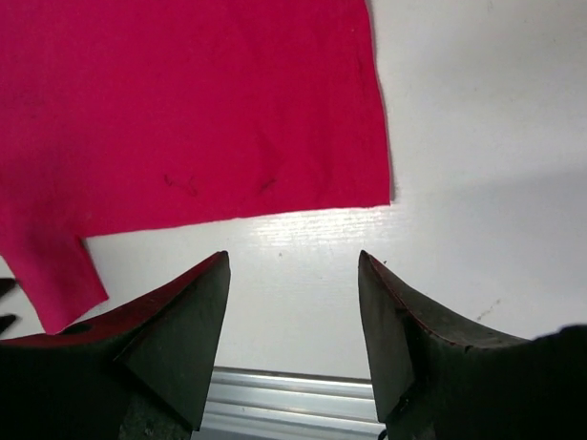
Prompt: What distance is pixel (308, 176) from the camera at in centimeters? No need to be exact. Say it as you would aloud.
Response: Thirty-three centimetres

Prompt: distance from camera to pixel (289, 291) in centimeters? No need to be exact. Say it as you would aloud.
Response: Thirty-eight centimetres

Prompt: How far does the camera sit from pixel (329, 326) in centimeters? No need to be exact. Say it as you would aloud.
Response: Thirty-seven centimetres

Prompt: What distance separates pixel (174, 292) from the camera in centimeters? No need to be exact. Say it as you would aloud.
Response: Ten centimetres

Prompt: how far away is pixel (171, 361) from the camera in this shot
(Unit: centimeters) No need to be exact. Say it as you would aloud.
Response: Nine centimetres

